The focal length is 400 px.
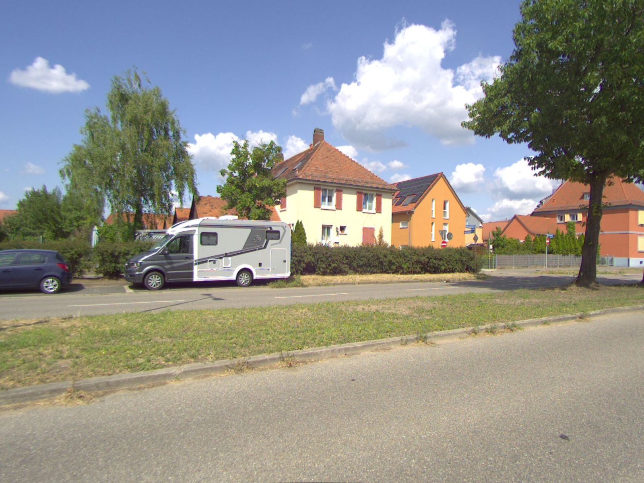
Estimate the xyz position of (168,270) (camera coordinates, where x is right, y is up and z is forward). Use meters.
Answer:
(-6.08, -1.09, 15.62)

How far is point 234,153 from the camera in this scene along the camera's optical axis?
20.8 metres

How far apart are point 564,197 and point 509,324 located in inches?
1968

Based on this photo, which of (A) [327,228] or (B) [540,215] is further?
(B) [540,215]

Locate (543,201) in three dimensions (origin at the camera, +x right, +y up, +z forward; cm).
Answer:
(2838, 488, 5108)

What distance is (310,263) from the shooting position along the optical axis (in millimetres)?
21813

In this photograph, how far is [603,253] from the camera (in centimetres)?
4299

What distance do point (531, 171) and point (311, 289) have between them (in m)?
9.40

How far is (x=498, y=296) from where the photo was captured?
1117 centimetres

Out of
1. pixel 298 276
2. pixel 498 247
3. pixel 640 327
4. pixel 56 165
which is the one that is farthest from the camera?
pixel 498 247

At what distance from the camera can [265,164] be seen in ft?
67.0

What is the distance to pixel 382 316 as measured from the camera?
726 centimetres

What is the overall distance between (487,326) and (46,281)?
14.2 metres

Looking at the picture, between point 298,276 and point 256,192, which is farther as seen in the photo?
point 256,192

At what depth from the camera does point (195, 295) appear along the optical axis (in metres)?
12.5

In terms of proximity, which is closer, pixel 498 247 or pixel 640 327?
pixel 640 327

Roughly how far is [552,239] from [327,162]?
23.9 m

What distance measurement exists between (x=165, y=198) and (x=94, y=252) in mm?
13678

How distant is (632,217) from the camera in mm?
43042

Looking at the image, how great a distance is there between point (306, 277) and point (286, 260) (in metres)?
1.44

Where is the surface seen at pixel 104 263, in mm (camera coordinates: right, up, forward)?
(-9294, -892, 16850)

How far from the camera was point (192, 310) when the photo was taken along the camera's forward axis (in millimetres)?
7498

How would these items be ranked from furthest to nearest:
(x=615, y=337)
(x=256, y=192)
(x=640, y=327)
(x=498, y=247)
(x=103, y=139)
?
(x=498, y=247) > (x=103, y=139) > (x=256, y=192) > (x=640, y=327) > (x=615, y=337)
